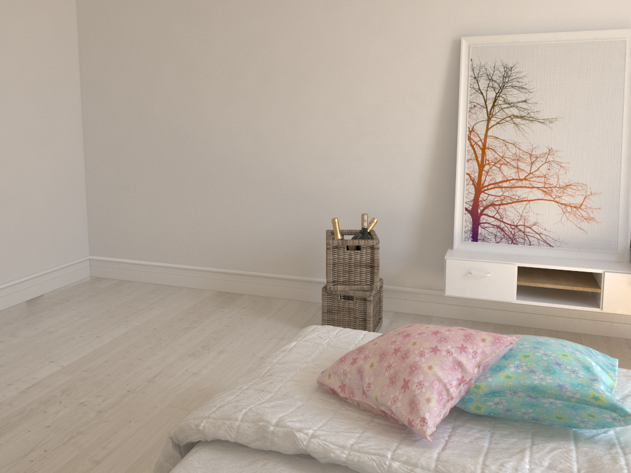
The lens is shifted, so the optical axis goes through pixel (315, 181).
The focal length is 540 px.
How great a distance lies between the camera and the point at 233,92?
3.50m

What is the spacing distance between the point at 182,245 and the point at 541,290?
229cm

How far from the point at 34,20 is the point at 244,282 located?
2.18 m

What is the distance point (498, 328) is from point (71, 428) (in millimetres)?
2176

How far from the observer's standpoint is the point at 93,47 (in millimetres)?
3820

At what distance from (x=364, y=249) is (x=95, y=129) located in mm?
2234

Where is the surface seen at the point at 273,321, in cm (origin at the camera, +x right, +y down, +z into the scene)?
(-24, 81, 315)

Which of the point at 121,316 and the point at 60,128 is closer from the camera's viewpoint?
the point at 121,316

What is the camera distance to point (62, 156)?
12.3 feet

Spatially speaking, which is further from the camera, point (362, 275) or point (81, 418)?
point (362, 275)

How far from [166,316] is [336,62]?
182cm

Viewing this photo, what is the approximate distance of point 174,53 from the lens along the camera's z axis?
3.61 meters

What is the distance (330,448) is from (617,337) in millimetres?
2452

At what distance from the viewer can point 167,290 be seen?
3.71 m

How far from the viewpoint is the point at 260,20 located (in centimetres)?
338

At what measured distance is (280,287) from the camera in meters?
3.53

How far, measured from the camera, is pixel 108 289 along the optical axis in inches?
147

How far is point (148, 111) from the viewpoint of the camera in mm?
3731

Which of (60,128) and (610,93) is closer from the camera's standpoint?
(610,93)

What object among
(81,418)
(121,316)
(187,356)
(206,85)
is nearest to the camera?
(81,418)

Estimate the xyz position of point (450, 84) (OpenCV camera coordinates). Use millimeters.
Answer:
(759, -549, 3051)

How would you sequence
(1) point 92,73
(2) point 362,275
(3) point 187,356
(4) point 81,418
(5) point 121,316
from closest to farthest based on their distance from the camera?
(4) point 81,418, (3) point 187,356, (2) point 362,275, (5) point 121,316, (1) point 92,73

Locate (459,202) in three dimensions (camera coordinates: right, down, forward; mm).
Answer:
(789, 116, 2983)
